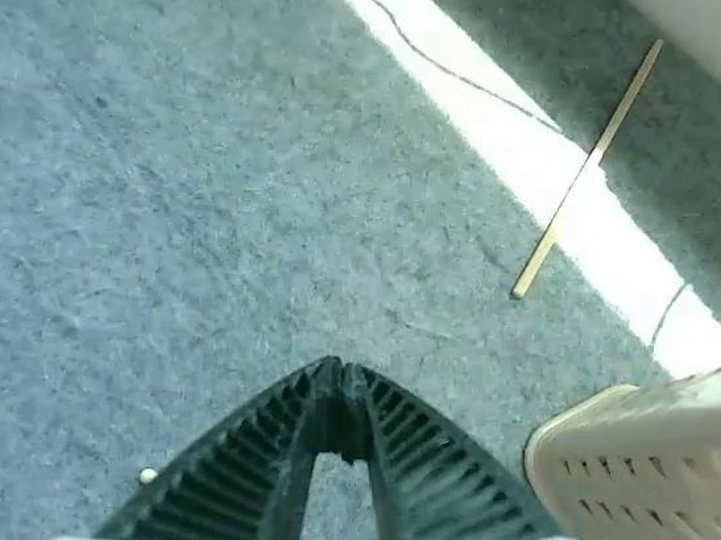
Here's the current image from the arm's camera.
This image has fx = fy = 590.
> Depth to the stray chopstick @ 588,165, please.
32.1cm
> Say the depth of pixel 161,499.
8.6cm
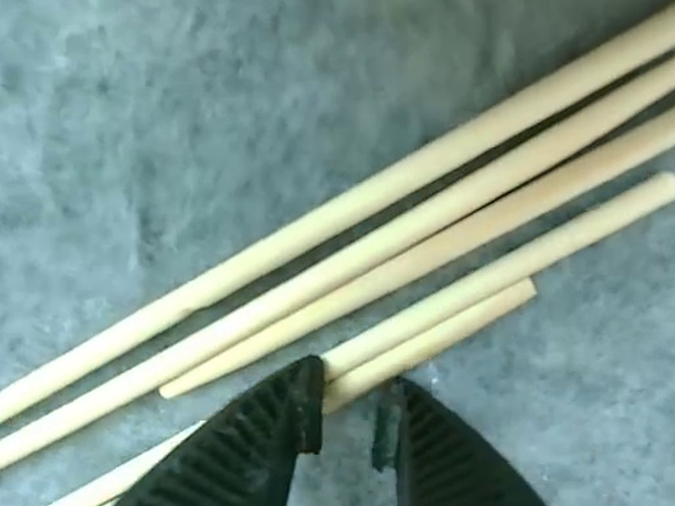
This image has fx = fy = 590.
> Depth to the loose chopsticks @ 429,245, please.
9.9cm
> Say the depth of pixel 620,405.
11.2cm
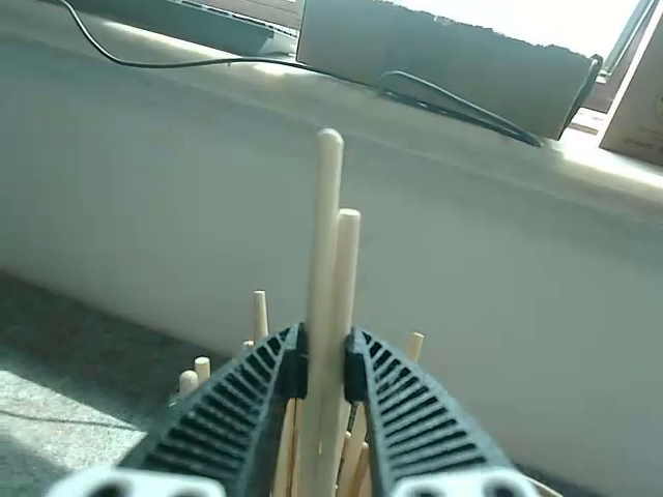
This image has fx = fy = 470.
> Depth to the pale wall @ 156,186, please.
41.2cm
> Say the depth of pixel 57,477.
30.9cm
